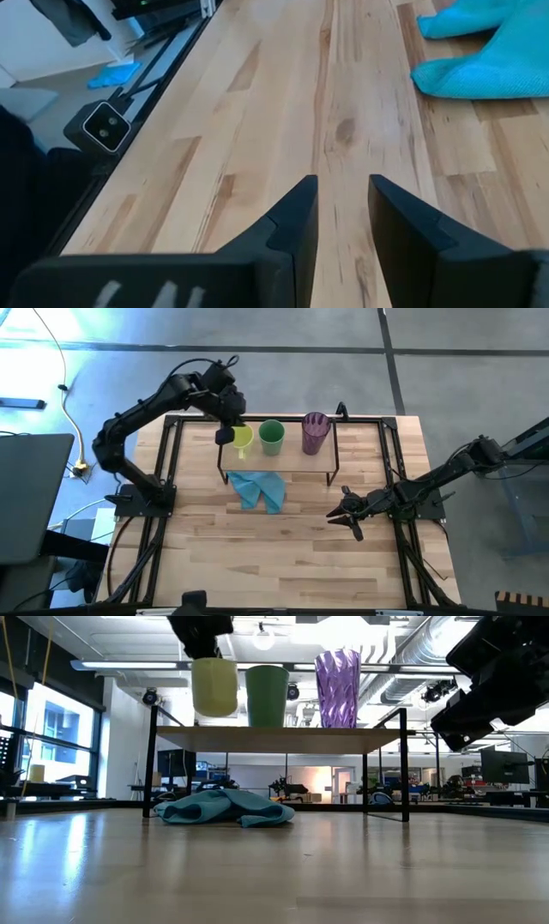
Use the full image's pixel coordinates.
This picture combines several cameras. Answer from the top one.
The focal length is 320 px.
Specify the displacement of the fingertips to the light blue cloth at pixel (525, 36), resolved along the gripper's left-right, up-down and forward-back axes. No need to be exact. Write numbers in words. right by one hundred sixty-seven millimetres, up by forty millimetres, forward by one hundred eighty-six millimetres
